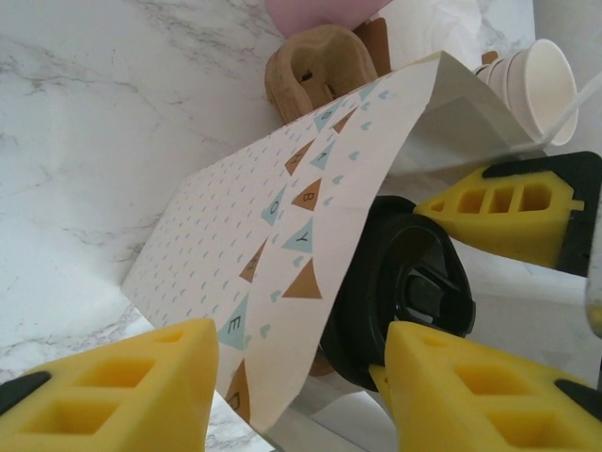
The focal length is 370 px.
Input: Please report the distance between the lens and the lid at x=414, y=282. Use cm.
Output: Roughly 15.3 centimetres.
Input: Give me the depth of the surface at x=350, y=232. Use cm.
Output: Roughly 10.2 centimetres.
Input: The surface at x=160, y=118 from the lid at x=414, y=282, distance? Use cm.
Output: Roughly 26.9 centimetres.
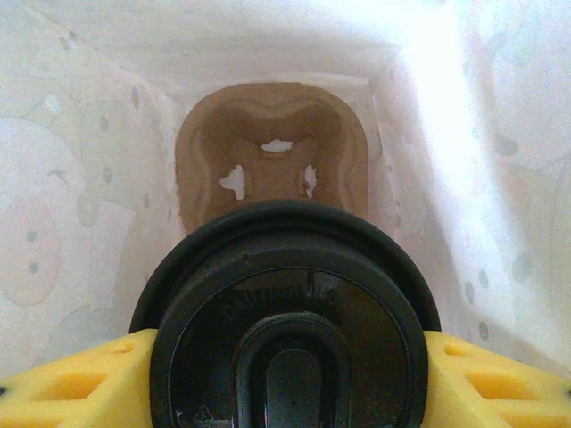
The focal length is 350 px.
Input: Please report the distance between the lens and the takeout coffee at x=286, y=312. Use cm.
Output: Roughly 8.2 centimetres.
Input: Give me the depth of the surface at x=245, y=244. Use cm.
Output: Roughly 8.7 centimetres.
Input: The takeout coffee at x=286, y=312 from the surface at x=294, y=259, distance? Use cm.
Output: Roughly 1.3 centimetres.
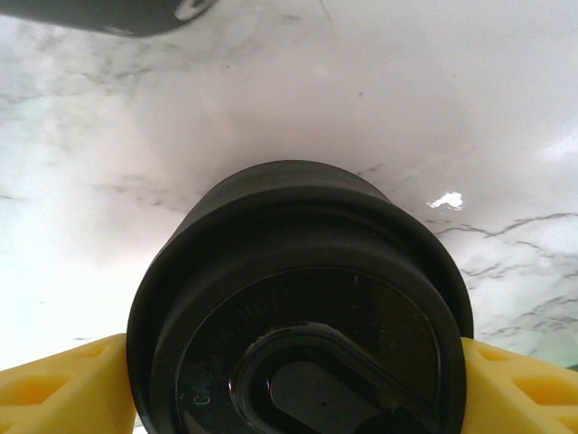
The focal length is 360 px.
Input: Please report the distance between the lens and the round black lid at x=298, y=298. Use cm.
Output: Roughly 7.5 centimetres.
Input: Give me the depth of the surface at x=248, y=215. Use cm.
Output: Roughly 8.2 centimetres.
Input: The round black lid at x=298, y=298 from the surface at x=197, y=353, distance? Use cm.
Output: Roughly 2.6 centimetres.
